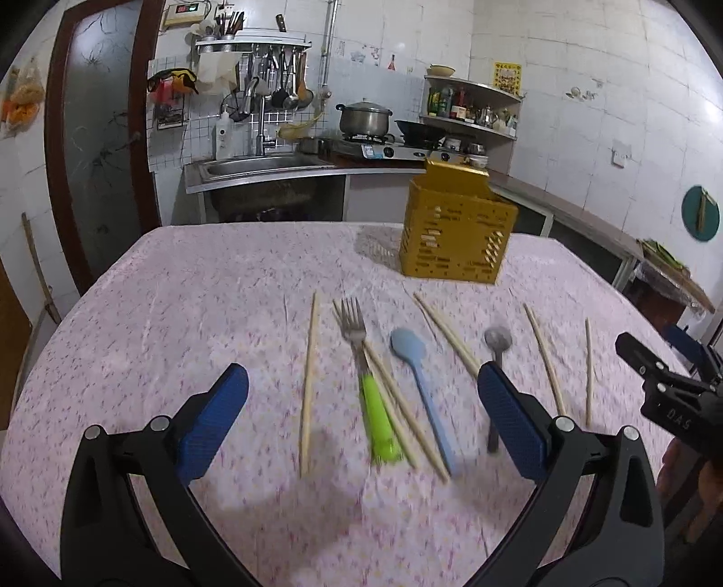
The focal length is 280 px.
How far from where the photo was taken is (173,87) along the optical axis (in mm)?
801

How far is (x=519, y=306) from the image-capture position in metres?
0.363

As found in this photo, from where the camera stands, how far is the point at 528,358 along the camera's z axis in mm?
276

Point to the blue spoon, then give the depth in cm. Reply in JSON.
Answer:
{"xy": [418, 384], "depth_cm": 24.2}

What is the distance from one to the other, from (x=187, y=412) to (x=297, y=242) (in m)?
0.405

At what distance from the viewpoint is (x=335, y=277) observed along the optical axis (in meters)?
0.376

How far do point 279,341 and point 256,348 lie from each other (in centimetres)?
2.5

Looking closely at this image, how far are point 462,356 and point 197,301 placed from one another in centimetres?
31.3

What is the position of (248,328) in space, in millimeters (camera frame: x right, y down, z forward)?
(-119, 43, 277)

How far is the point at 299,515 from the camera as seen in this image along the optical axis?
0.135 meters

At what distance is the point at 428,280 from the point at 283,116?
4.303 feet

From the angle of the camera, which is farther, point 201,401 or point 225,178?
point 225,178

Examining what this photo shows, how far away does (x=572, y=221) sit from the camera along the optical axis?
1076 mm

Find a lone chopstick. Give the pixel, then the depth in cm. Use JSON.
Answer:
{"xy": [308, 384], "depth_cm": 22.9}

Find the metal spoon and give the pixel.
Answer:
(497, 357)

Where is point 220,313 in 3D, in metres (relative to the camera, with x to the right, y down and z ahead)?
(-0.161, 0.029, 0.290)

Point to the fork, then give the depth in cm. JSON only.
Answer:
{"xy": [369, 389], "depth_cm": 22.5}

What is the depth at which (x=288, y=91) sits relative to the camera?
108.8 cm

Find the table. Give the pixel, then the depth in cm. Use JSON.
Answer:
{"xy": [181, 325], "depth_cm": 26.2}

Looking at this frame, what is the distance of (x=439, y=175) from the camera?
0.390m

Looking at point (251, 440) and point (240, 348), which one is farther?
point (240, 348)
